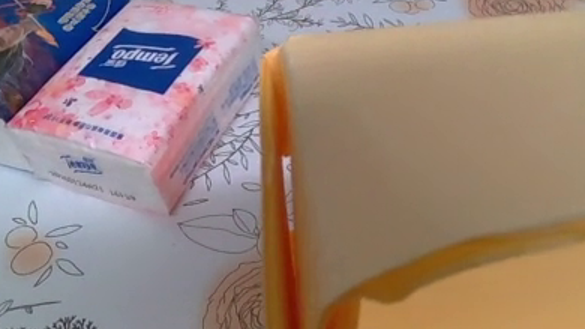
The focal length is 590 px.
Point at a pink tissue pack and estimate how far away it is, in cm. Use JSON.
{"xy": [125, 123], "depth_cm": 17.0}
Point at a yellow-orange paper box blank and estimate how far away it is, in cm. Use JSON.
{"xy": [531, 197], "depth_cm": 5.1}
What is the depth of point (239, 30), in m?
0.196
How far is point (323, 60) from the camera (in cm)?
6.4
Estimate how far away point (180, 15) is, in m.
0.202
